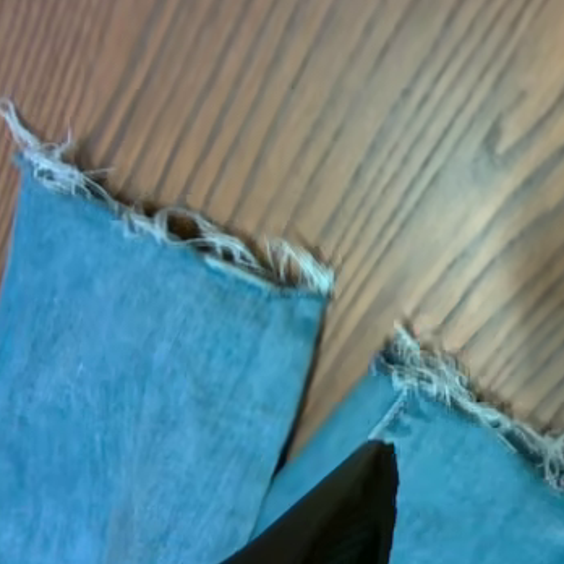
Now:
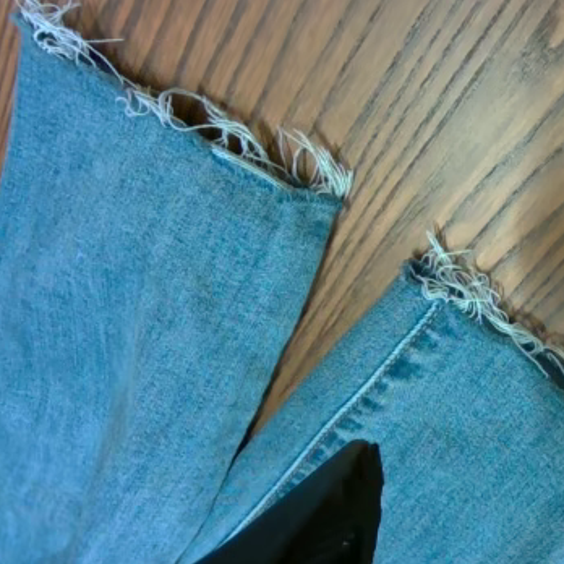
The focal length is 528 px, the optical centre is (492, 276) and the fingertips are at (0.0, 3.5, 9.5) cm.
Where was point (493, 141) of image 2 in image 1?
[452, 237]
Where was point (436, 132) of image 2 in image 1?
[399, 230]
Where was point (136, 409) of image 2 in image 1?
[143, 513]
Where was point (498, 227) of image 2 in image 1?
[461, 314]
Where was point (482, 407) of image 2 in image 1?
[457, 485]
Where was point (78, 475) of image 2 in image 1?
out of view
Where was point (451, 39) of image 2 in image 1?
[408, 150]
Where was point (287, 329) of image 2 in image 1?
[283, 426]
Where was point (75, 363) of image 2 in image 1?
[69, 477]
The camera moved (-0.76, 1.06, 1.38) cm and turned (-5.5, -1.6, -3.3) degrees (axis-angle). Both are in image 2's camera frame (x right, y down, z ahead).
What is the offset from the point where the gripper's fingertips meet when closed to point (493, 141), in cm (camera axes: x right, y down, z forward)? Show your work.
Match in image 1: (452, 237)
Lens distortion: small
Corrected for the turn = (452, 237) rotated by (5.5, 1.6, 3.3) degrees = (470, 184)
Shift in y = 184 - 141 = 43 px
Pixels from centre = 184 - 276 = -92 px
Depth = (focal length * move down - pixels from centre * move ahead) / shift = (528 * 1.06 - (-92) * 1.38) / 43 = (559.68 - (-126.96)) / 43 = 686.64 / 43 = 16.0 cm
Right of the camera = (x - centre x) * depth / focal length = (493 - 492) * 16.0 / 528 = 0.0 cm
Down from the camera = (y - centre y) * depth / focal length = (141 - 276) * 16.0 / 528 = -4.1 cm
Offset = (right, down, depth) - fingertips = (0.0, -4.1, 16.0) - (0.0, 3.5, 9.5) = (0.0, -7.6, 6.5) cm
Between the fingers? no
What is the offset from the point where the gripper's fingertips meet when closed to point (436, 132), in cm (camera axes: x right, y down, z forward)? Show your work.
Match in image 1: (399, 230)
Lens distortion: small
Corrected for the turn = (399, 230) rotated by (5.5, 1.6, 3.3) degrees = (417, 174)
Shift in y = 174 - 132 = 42 px
Pixels from centre = 174 - 276 = -102 px
Depth = (focal length * move down - pixels from centre * move ahead) / shift = (528 * 1.06 - (-102) * 1.38) / 42 = (559.68 - (-140.76)) / 42 = 700.44 / 42 = 16.7 cm
Right of the camera = (x - centre x) * depth / focal length = (436 - 492) * 16.7 / 528 = -1.8 cm
Down from the camera = (y - centre y) * depth / focal length = (132 - 276) * 16.7 / 528 = -4.6 cm
Offset = (right, down, depth) - fingertips = (-1.8, -4.6, 16.7) - (0.0, 3.5, 9.5) = (-1.8, -8.1, 7.2) cm
Between the fingers? no
